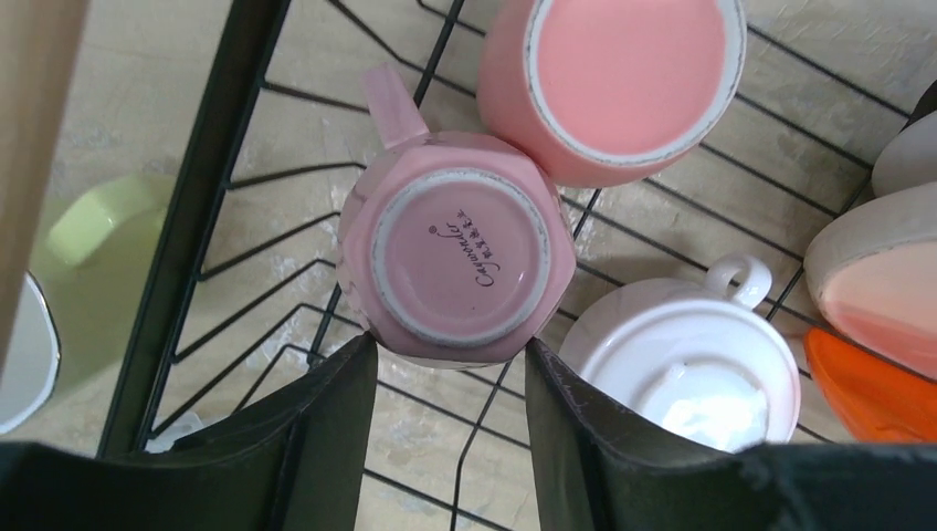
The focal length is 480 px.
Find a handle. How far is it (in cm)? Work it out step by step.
Position in the image: (395, 113)
Edge pixels: (370, 113), (411, 96)
Apparent span = √((411 - 370)² + (113 - 96)²) = 44 px
Physical span ≈ 1.3 cm
Depth = focal length × physical span / apparent span = 480 × 1.3 / 44 = 14.2 cm
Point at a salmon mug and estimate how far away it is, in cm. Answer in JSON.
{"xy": [610, 74], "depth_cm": 12.0}
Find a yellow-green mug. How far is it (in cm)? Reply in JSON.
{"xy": [98, 232], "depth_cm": 16.4}
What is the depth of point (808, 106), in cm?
24.3
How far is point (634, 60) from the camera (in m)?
0.119
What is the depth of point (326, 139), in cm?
25.0
